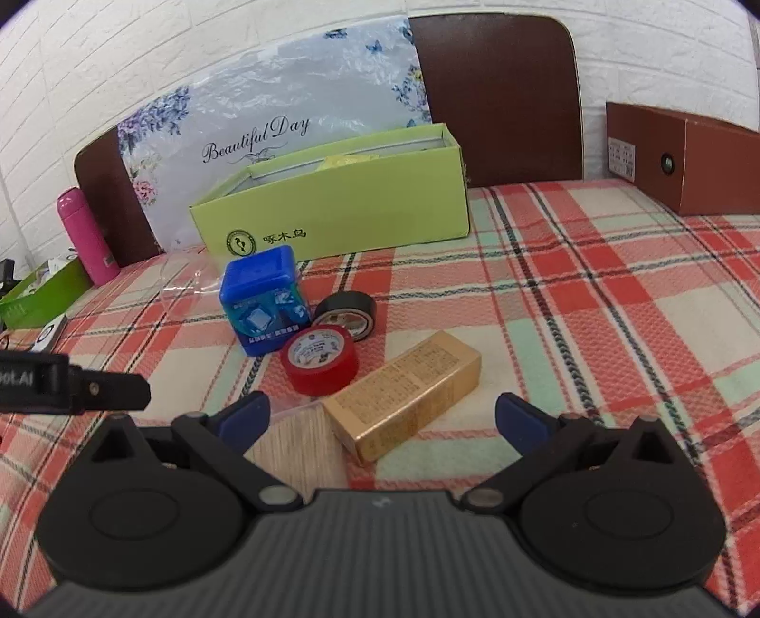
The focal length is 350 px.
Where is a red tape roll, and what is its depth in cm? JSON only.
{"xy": [318, 359], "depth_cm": 20.3}
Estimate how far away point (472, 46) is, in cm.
33.7
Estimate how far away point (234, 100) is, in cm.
38.9
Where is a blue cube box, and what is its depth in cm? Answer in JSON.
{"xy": [264, 300], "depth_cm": 22.0}
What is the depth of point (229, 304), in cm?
21.7
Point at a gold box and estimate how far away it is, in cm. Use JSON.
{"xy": [406, 395], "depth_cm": 16.2}
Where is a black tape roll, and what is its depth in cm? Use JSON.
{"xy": [347, 309], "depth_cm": 22.5}
